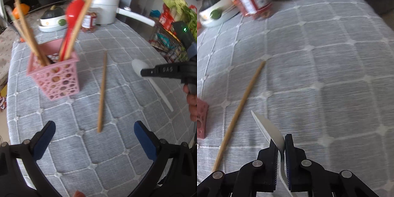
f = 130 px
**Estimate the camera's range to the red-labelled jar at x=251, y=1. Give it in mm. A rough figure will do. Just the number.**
201

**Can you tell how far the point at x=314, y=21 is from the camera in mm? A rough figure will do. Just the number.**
218

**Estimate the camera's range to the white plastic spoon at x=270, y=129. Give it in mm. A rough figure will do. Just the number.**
117

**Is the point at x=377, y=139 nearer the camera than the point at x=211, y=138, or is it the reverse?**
point at x=377, y=139

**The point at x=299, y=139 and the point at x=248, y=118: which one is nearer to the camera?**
point at x=299, y=139

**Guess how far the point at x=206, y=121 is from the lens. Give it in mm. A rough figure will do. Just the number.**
183

